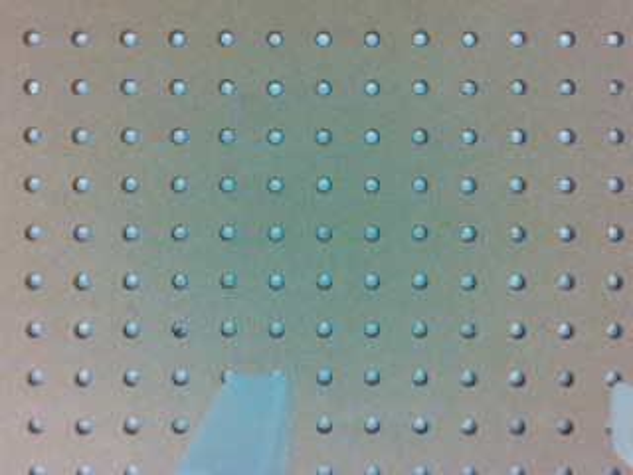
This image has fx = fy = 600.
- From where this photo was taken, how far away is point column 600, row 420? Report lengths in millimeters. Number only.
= 320
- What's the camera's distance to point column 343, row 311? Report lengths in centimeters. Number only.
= 31.8
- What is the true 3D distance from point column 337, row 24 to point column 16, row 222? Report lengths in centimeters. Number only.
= 19.5
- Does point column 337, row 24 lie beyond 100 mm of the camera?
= Yes
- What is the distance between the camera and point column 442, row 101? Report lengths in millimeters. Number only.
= 315
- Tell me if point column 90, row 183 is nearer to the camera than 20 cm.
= No
